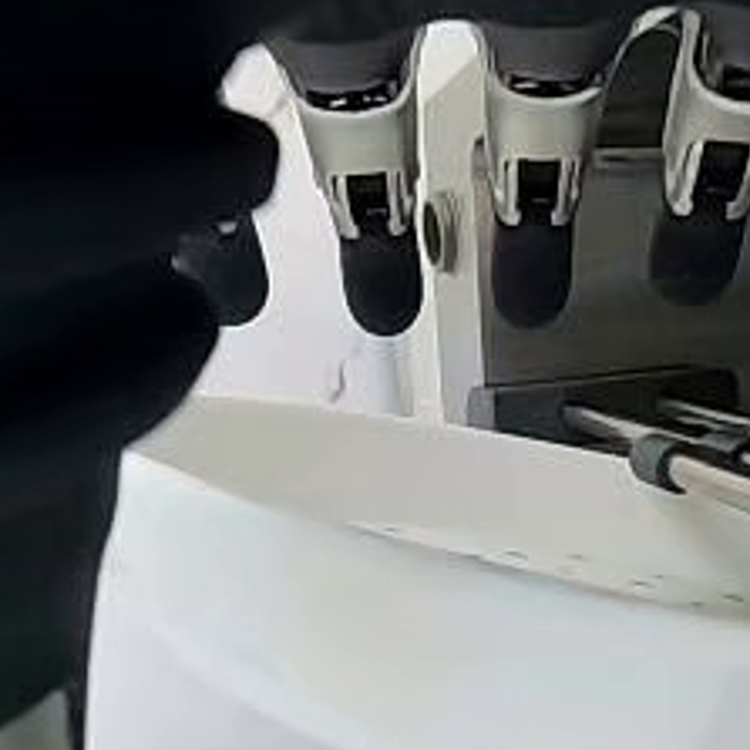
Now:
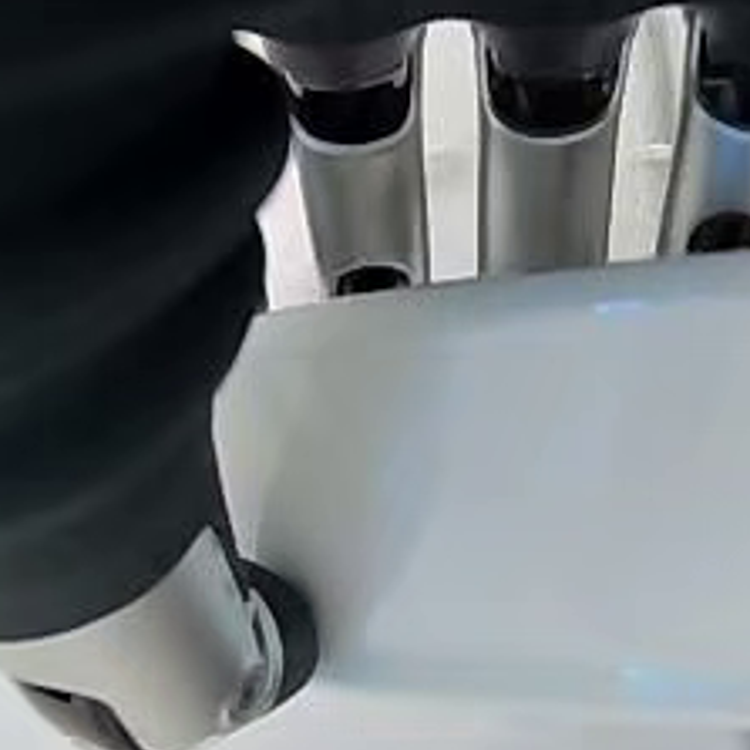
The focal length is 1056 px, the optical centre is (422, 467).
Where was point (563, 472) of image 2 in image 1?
hidden
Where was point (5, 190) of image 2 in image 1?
on the gripper
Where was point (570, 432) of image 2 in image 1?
hidden
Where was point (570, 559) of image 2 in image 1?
hidden
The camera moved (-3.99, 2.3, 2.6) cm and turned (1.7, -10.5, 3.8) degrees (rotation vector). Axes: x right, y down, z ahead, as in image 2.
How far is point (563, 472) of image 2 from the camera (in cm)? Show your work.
Same point in image 1: hidden, so can't triangulate
Depth: about 12.0 cm
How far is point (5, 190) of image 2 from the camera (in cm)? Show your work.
Same point in image 1: it moves with the camera, so can't triangulate
Depth: about 5.0 cm
